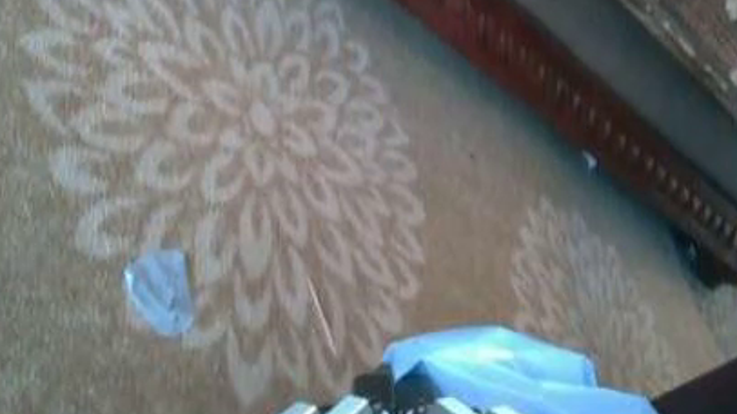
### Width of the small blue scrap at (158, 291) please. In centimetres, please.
4.7cm

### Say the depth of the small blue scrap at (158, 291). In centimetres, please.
46.4cm

